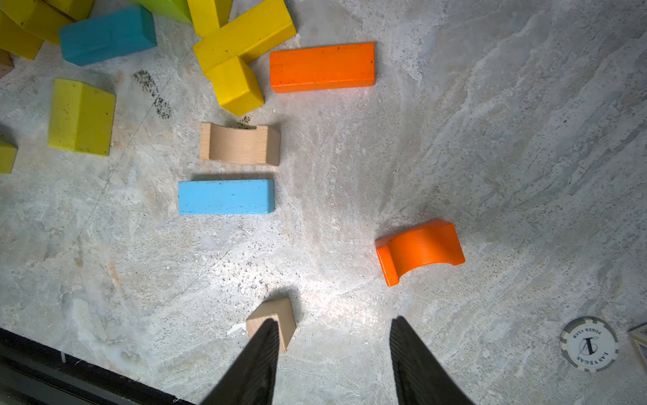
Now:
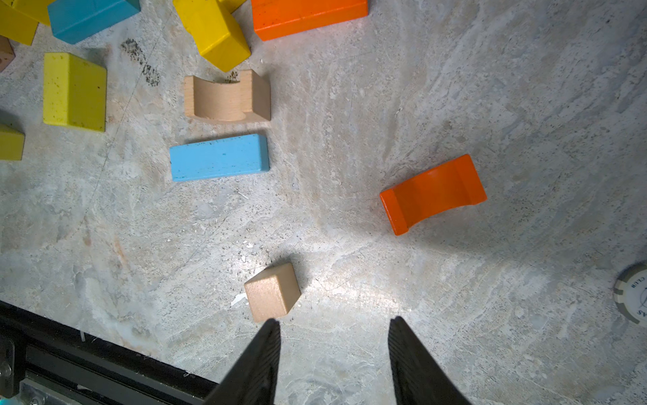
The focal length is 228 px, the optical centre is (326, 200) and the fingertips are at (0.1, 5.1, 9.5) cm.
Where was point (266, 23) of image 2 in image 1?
[282, 81]
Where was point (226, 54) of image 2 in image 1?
[243, 105]
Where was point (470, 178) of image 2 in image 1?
[452, 241]
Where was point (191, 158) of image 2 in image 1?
[200, 195]
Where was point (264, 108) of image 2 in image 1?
[274, 156]
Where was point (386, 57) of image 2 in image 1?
[387, 124]
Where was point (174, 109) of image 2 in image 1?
[184, 143]
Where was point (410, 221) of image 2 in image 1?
[400, 271]
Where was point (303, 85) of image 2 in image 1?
[311, 138]
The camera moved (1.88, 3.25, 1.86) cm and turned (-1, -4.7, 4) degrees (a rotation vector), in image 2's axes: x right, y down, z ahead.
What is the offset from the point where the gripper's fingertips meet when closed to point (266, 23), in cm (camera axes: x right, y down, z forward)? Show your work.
In image 1: (282, 81)
Lens distortion: small
Without the rotation = (282, 81) rotated by (1, 4.7, -4) degrees = (293, 80)
Disparity in y = 80 - 23 = 57 px
Pixels from centre = 80 - 200 = -120 px
Depth = (focal length * move down - pixels from centre * move ahead) / disparity = (228 * 3.25 - (-120) * 1.86) / 57 = (741 - (-223.2)) / 57 = 964.2 / 57 = 16.9 cm
Right of the camera: about -4.5 cm
Down from the camera: about -12.3 cm
Offset = (right, down, depth) - fingertips = (-4.5, -12.3, 16.9) - (0.1, 5.1, 9.5) = (-4.6, -17.4, 7.4) cm
Between the fingers? no
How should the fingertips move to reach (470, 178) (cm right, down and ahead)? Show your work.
In image 1: (452, 241)
Lens distortion: small, but non-square pixels can throw off triangulation
Depth by eye: about 14.2 cm
Right of the camera = (x - centre x) * depth / focal length = (470 - 326) * 14.2 / 228 = 9.0 cm
Down from the camera = (y - centre y) * depth / focal length = (178 - 200) * 14.2 / 228 = -1.4 cm
Offset = (right, down, depth) - fingertips = (9.0, -1.4, 14.2) - (0.1, 5.1, 9.5) = (8.9, -6.5, 4.7) cm
Between the fingers? no
